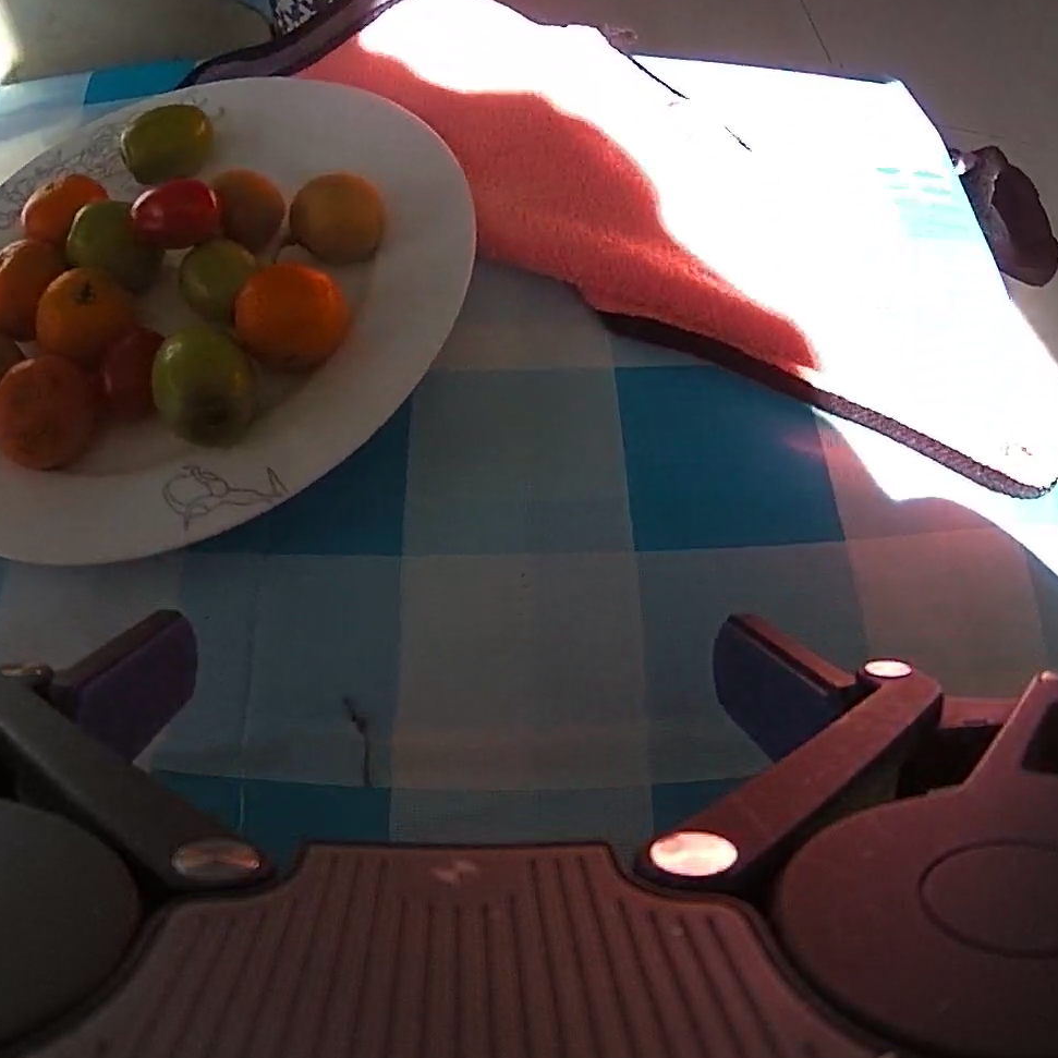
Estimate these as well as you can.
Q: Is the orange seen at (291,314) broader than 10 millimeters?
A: Yes
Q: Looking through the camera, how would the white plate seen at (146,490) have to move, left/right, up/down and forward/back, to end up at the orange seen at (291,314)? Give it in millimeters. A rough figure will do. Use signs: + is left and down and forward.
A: -37, -45, 6
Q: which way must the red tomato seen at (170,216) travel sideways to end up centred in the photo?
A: right
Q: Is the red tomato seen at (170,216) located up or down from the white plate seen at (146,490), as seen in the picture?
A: up
